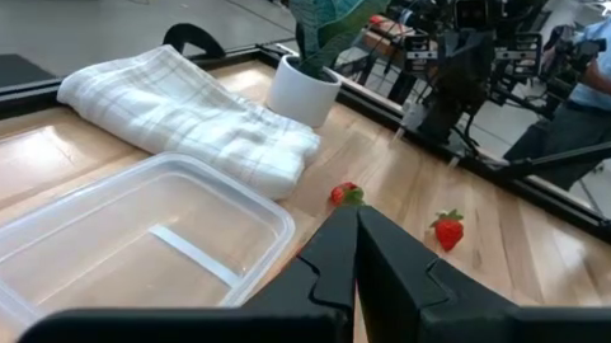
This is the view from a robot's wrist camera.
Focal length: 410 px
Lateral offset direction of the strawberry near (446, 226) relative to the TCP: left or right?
Right.

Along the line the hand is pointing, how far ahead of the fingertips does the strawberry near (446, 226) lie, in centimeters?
32.3 cm.

